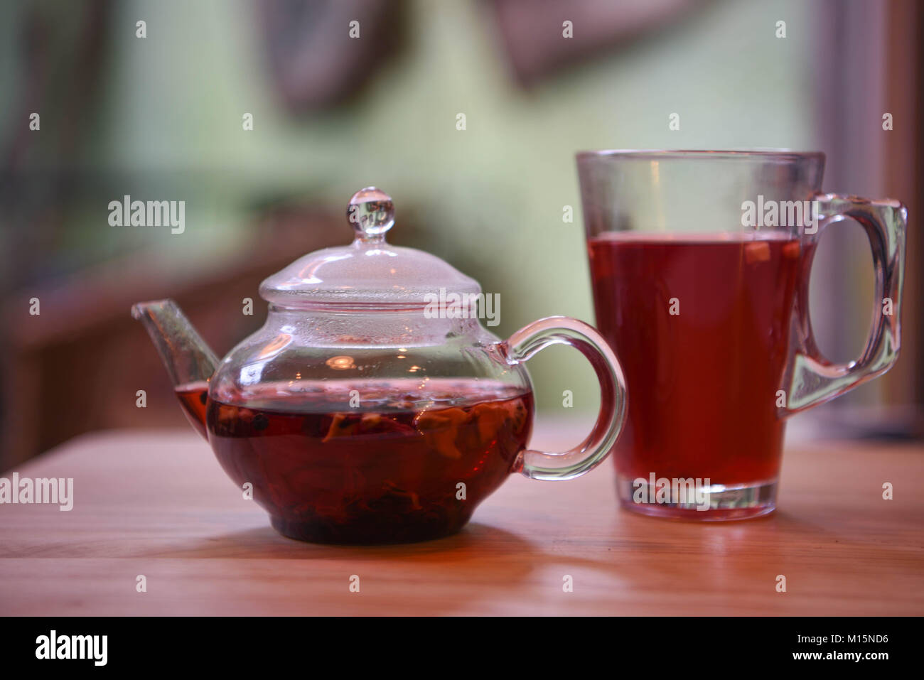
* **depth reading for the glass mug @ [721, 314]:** 543 millimeters
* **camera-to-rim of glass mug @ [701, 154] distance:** 540 millimeters
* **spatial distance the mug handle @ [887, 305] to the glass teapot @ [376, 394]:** 183 millimeters
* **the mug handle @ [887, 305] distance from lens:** 548 millimeters
